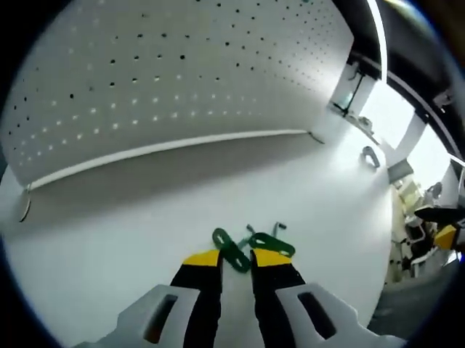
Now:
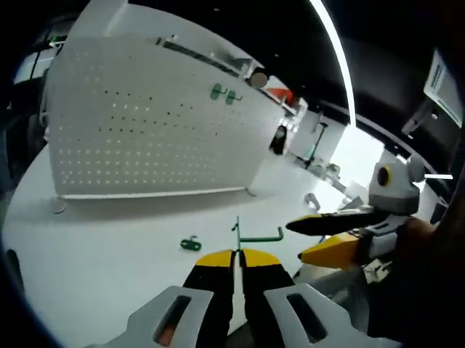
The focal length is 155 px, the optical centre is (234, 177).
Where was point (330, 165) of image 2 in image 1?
[362, 118]
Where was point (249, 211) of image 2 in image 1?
[328, 165]
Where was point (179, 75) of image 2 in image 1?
out of view
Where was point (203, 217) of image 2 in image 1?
[277, 181]
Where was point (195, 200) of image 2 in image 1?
[254, 147]
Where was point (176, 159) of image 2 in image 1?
[222, 67]
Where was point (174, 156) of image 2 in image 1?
[216, 61]
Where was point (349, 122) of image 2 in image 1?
[379, 78]
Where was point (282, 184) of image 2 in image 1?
[337, 131]
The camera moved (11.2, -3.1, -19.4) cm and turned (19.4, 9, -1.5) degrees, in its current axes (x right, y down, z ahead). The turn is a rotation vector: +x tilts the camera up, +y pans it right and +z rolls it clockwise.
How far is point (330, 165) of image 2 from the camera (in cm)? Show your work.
In image 1: (362, 118)
Lens distortion: too large to triangulate
Estimated depth ≈ 334.8 cm
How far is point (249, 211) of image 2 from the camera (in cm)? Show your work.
In image 1: (328, 165)
Lens distortion: too large to triangulate
Estimated depth ≈ 51.9 cm
